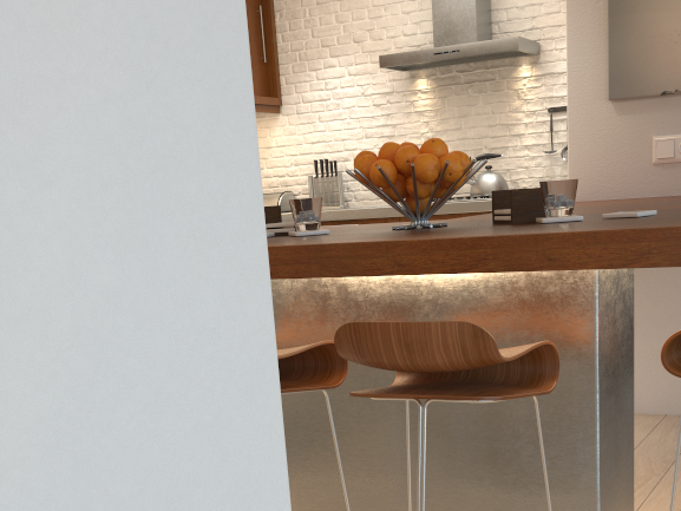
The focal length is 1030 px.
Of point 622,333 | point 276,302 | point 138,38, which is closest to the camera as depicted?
point 138,38

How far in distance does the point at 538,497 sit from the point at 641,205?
119 centimetres

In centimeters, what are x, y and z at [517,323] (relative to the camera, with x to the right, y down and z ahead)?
(43, 16, 250)

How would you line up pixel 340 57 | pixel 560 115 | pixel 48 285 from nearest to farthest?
1. pixel 48 285
2. pixel 560 115
3. pixel 340 57

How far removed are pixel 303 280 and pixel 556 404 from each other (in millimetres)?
747

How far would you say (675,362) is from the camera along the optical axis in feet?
7.71

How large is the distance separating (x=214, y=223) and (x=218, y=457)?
0.18 m

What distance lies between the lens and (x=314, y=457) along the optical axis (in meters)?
2.80

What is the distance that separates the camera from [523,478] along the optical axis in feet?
8.25

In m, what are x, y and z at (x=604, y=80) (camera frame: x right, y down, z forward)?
(1.09, -0.70, 4.45)

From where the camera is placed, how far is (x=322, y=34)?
813cm

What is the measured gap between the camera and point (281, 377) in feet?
8.47

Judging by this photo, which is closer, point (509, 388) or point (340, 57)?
point (509, 388)

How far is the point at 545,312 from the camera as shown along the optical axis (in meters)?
2.46

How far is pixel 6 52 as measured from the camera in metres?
0.63

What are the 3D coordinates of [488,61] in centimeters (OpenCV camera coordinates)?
(102, -130, 754)

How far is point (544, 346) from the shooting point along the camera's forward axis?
2266mm

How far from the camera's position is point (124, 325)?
700 mm

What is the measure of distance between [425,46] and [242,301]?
23.3 ft

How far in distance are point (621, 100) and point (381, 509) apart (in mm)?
2381

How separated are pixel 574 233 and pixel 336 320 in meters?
0.88

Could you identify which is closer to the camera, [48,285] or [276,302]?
[48,285]

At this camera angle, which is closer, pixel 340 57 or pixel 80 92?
pixel 80 92
